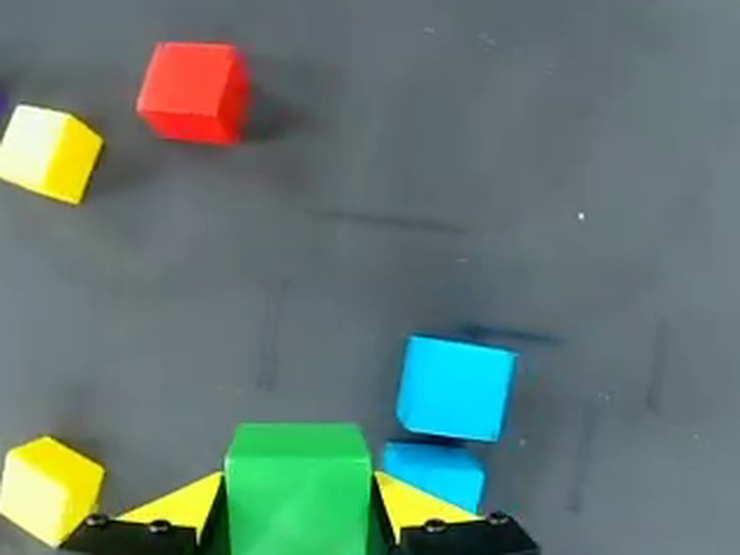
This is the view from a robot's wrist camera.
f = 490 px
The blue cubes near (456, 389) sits 14.8 cm from the camera.
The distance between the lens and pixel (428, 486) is 14.4 cm.
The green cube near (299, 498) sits 8.9 cm from the camera.
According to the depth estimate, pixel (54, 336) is 17.0 cm from the camera.
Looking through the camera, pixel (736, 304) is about 18.8 cm away.
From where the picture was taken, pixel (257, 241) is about 17.8 cm away.
